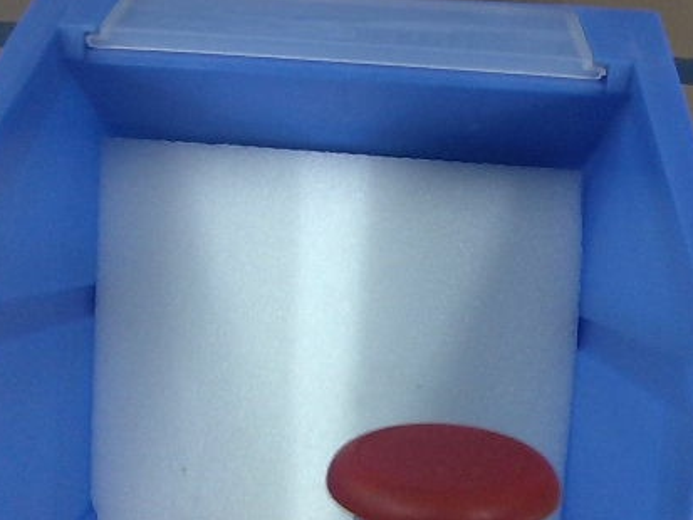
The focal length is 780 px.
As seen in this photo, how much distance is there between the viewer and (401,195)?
27.9 cm

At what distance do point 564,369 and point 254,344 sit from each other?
0.369 ft

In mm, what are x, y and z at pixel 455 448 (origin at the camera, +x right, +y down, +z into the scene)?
(20, 35, 142)

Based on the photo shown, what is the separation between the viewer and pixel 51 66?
23.9 centimetres

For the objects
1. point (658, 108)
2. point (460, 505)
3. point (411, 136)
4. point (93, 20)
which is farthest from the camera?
point (411, 136)

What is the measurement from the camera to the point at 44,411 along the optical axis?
0.247 meters

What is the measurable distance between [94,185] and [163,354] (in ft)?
0.211

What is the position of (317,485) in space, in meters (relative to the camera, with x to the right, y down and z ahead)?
(-0.011, 0.083, 0.284)

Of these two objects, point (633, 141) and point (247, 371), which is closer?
point (633, 141)

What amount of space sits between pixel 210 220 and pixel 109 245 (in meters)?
0.037

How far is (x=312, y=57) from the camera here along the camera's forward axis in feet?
0.794

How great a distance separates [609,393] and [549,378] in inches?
1.60

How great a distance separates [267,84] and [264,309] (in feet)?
0.262

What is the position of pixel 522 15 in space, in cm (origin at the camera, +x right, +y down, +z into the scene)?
(5.7, -7.9, 25.6)

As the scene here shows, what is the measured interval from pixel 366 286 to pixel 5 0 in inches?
7.13

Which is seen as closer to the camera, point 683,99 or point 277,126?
point 683,99

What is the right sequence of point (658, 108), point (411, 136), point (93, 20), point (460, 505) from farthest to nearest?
point (411, 136) > point (93, 20) > point (658, 108) > point (460, 505)

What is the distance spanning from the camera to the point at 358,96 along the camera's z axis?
251 millimetres

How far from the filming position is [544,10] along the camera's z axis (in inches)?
10.12

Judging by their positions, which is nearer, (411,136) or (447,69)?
(447,69)

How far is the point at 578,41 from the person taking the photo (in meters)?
0.246

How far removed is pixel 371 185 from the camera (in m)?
0.280

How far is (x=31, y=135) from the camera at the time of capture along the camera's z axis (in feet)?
0.753
